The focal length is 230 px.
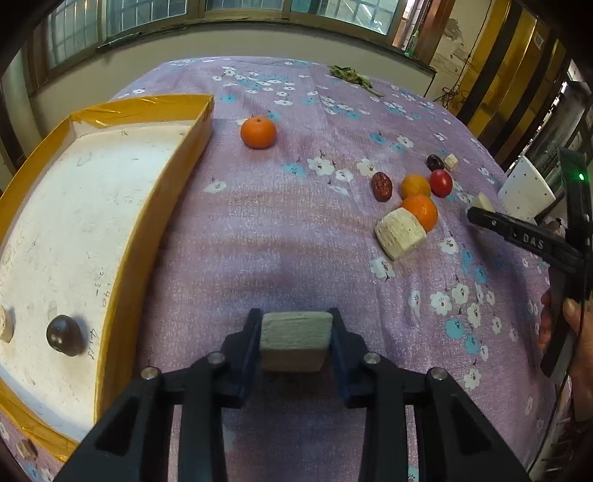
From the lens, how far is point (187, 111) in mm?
195

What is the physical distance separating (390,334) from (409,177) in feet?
0.470

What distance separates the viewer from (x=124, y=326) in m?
0.087

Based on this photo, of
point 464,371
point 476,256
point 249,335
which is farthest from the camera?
point 476,256

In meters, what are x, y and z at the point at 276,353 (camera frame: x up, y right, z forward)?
(-0.045, -0.008, 0.098)

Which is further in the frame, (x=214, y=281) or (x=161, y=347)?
(x=214, y=281)

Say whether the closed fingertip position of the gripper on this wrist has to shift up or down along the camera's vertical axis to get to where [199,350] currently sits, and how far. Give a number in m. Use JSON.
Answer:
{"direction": "down", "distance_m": 0.018}

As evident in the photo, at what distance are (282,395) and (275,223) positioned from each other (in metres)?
0.113

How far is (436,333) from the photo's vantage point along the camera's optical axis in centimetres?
13.7

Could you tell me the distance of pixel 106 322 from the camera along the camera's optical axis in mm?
72

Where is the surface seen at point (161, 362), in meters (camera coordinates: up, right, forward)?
(-0.060, -0.074, 0.103)

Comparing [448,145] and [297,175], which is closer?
[297,175]

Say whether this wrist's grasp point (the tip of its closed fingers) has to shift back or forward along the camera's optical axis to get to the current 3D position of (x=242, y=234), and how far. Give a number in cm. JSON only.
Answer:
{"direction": "forward", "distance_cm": 2.2}

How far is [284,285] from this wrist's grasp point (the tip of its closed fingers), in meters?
0.019

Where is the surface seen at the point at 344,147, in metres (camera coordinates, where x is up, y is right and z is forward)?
(0.117, 0.056, 0.223)

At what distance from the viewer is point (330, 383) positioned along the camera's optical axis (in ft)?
0.371

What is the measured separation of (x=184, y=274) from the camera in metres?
0.132

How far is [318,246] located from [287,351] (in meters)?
0.081

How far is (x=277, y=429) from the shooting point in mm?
96

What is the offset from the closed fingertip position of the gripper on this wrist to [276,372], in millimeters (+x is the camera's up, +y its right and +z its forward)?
(-29, -9, -18)

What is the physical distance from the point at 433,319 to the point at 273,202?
152 millimetres

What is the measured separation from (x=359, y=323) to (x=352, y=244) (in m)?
0.058

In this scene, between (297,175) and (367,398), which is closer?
(367,398)

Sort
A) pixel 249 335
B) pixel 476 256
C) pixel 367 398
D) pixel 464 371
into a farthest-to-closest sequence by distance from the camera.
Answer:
pixel 476 256, pixel 464 371, pixel 249 335, pixel 367 398

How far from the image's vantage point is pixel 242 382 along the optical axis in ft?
0.226

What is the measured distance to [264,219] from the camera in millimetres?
162

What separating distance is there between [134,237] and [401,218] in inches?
6.57
